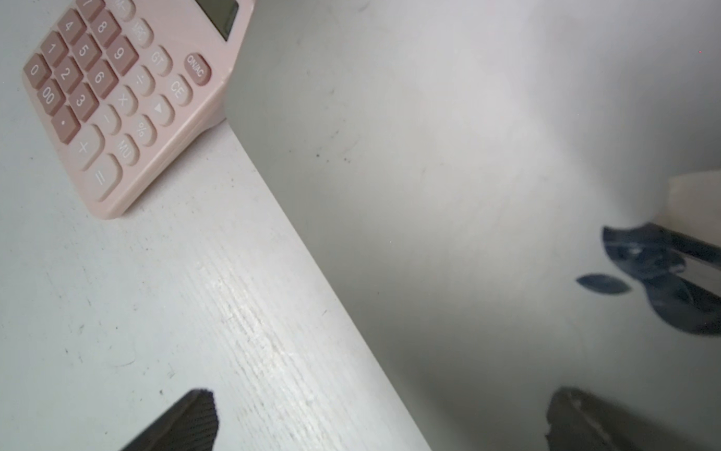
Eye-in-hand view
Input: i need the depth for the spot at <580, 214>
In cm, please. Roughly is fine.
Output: 8 cm
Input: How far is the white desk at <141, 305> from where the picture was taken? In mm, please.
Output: 198 mm
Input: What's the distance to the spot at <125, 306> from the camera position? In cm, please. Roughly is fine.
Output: 20 cm
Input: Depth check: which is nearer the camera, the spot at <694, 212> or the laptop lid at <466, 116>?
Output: the spot at <694, 212>
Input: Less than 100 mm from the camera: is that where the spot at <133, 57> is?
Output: no
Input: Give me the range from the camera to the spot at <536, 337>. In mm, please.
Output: 95 mm
